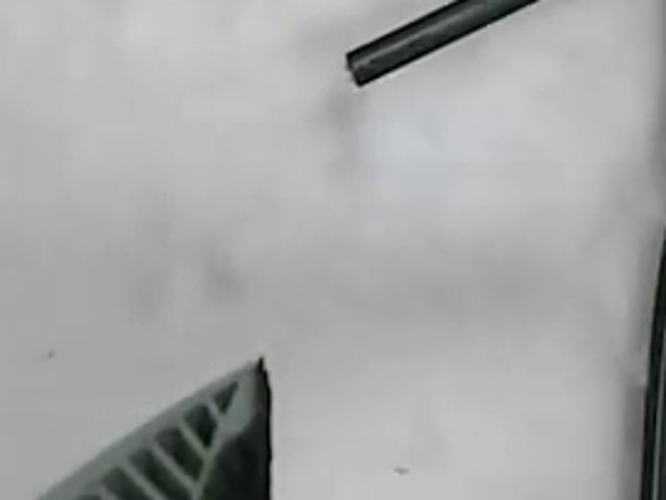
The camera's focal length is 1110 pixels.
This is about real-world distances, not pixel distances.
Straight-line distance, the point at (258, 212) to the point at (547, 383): 4.5 cm.
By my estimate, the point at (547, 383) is 15.0 cm from the camera.
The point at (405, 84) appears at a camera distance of 14.7 cm.
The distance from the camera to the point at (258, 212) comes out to 15.1 cm.
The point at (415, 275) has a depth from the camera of 15.0 cm.
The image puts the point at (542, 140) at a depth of 14.6 cm.
